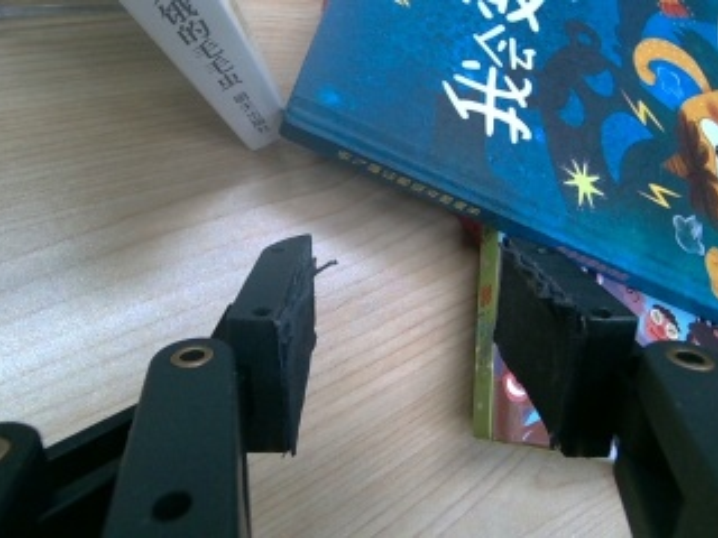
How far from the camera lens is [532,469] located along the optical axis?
0.158 metres

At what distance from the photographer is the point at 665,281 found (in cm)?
16.4

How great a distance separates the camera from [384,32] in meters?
0.158

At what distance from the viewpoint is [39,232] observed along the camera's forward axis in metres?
0.132

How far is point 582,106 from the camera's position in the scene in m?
0.179

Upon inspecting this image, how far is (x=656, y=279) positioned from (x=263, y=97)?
14.0cm

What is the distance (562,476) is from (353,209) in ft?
0.371

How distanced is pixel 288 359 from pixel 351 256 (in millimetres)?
85

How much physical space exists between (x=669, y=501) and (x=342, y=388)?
93 mm

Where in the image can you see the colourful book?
[494,337]

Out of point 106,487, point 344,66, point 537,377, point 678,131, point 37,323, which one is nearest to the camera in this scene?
point 106,487

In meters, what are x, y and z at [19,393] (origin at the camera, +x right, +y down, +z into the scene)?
(-0.084, 0.031, 0.119)

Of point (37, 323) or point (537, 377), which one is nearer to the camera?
point (537, 377)

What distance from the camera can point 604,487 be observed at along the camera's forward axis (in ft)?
0.539

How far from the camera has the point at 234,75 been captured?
0.117 m

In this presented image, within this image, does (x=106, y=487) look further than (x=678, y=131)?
No

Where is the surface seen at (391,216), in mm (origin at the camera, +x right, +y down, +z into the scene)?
(11, -18, 171)

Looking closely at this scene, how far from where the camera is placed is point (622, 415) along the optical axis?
75mm
